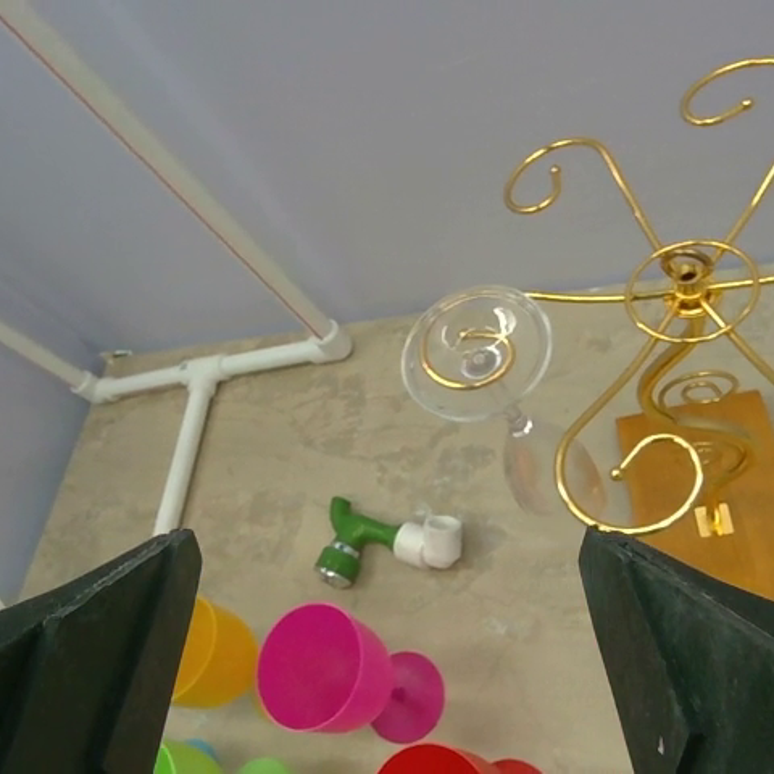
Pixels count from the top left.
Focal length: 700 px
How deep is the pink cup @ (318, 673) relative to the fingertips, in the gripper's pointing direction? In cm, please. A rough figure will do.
13 cm
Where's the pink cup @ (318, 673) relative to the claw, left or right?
left
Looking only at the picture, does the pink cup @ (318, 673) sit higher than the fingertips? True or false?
false
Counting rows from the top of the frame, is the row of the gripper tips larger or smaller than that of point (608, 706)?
smaller
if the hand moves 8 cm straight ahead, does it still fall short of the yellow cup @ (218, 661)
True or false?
true
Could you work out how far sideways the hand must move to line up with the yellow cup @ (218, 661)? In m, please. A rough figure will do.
left 0.13 m
